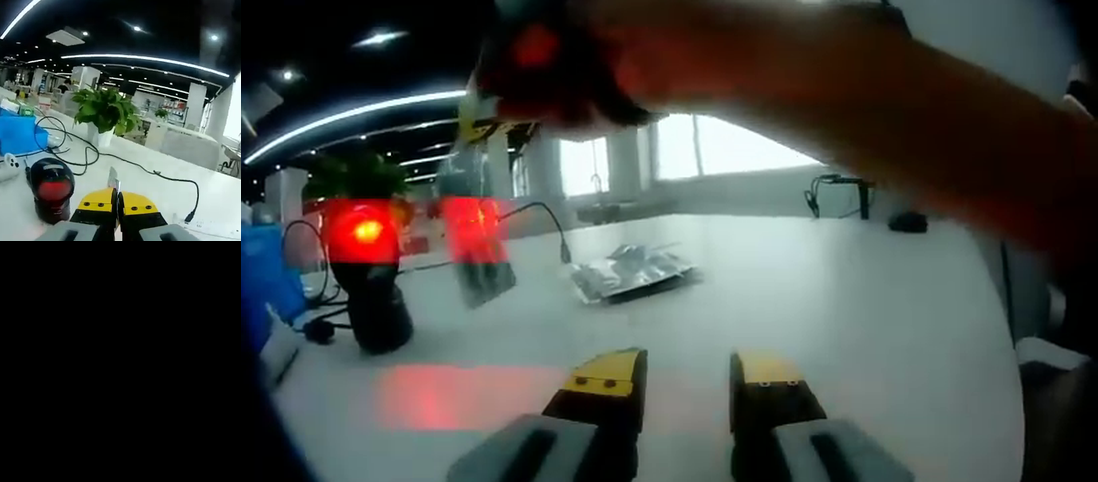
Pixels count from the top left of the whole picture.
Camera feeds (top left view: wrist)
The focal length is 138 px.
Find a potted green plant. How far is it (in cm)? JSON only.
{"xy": [106, 112], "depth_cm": 62.4}
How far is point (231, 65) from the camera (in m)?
2.543
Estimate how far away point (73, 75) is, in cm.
492.8
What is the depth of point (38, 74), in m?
4.806
